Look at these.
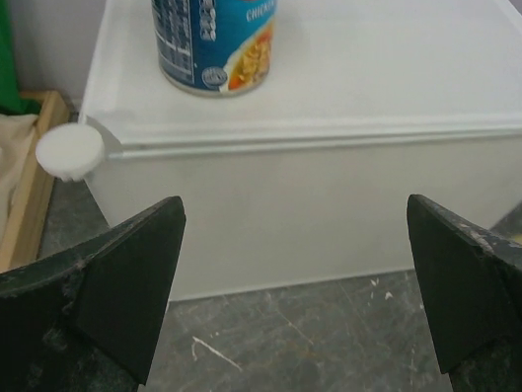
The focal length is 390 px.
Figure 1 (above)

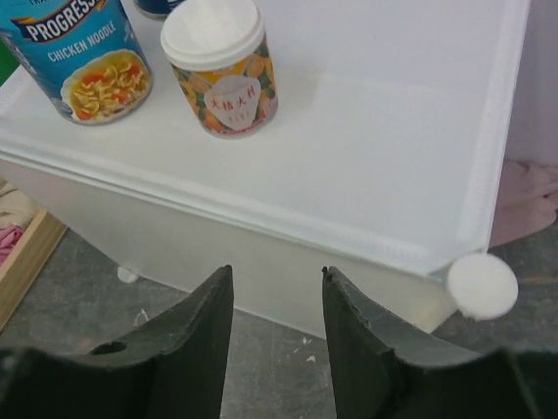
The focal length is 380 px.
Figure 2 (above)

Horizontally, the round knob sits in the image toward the right.
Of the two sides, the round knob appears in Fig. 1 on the left.
